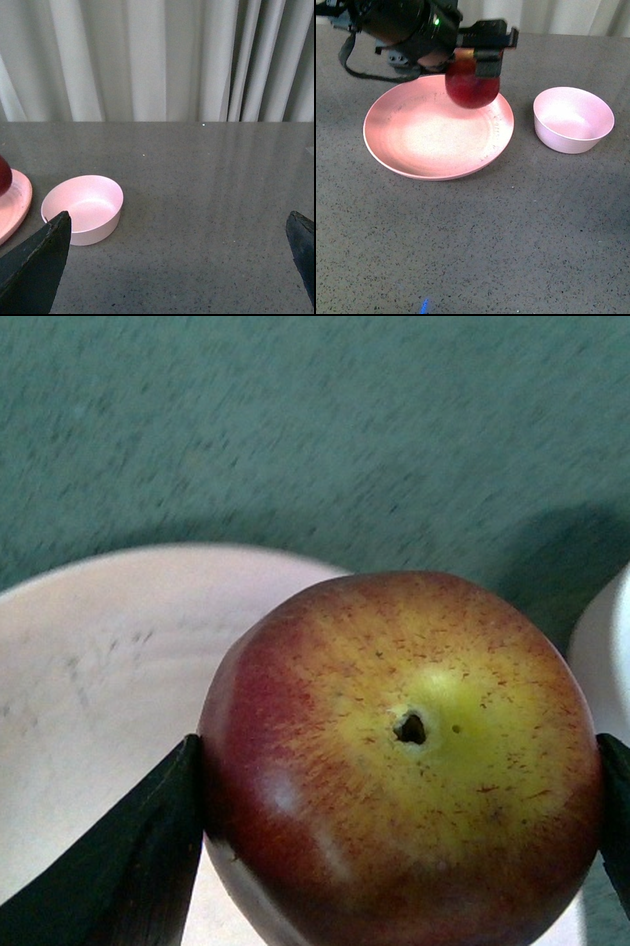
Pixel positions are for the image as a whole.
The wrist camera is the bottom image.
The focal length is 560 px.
closer one (the spot at pixel 4,375, the plate located at 51,700): the plate located at 51,700
farther from lens, the spot at pixel 199,660 or the spot at pixel 329,860: the spot at pixel 199,660
the spot at pixel 482,427 depth value: 25.1 centimeters
true distance the plate located at 51,700 to the apple located at 399,764: 13.7 centimeters
the apple located at 399,764 distance from viewpoint: 8.2 centimeters
nearer item, the spot at pixel 236,655 vs the spot at pixel 373,559: the spot at pixel 236,655
